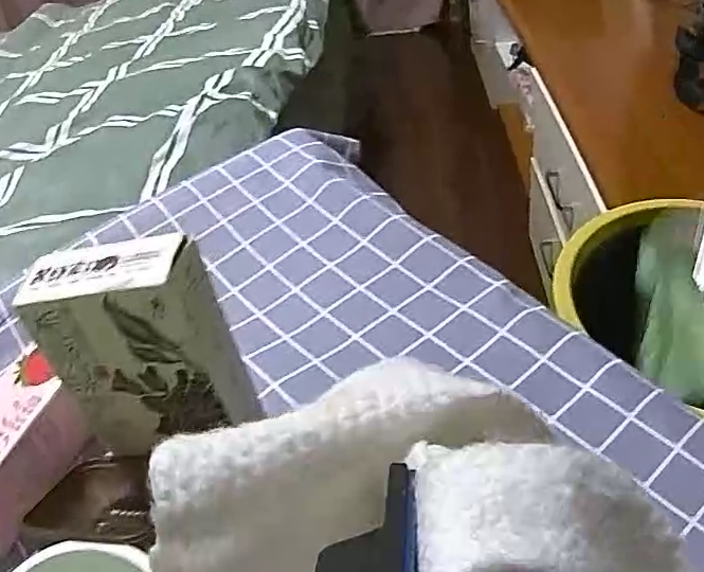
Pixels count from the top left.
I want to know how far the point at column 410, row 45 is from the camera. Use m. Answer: 2.833 m
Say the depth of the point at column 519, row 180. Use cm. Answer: 186.1 cm
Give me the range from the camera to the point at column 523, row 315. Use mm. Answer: 347 mm
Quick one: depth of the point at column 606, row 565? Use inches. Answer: 3.5 in
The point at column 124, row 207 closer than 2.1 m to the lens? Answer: yes
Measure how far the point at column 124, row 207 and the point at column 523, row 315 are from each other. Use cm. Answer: 64.9 cm
